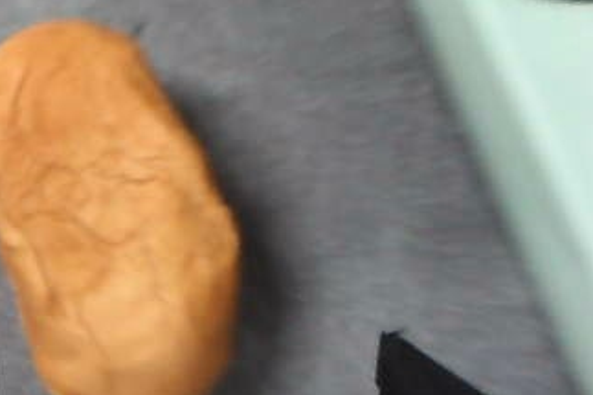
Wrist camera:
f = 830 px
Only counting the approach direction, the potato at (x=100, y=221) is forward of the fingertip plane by 5 centimetres.
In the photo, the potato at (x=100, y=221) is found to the left of the gripper.
